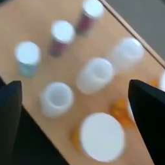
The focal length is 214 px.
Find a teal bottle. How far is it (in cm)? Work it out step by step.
Position in the image: (27, 57)
Edge pixels: (15, 59), (39, 59)
Size in pixels = 39 - 15 = 24 px
Physical size ≈ 2.6 cm
Distance = focal length × physical size / size in pixels = 214 × 2.6 / 24 = 23.2 cm
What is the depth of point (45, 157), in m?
0.291
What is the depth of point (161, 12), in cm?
149.5
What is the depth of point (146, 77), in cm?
30.7
